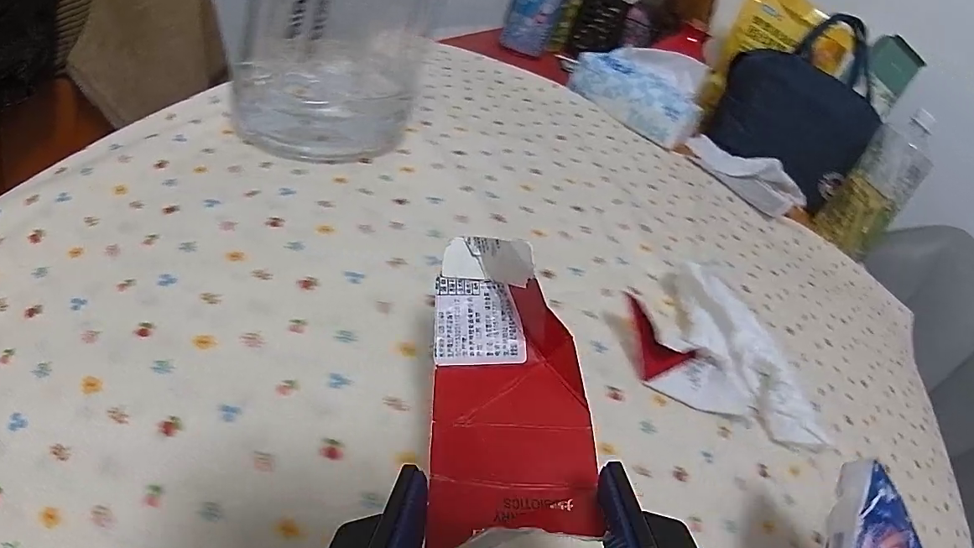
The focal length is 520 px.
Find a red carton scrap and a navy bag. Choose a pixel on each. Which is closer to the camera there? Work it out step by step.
Red carton scrap: at (511, 430), depth ≈ 14.3 cm
Navy bag: at (782, 107), depth ≈ 55.4 cm
Depths: 14.3 < 55.4
Closer to the camera: red carton scrap
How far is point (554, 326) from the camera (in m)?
0.158
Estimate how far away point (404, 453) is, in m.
0.171
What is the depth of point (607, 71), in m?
0.491
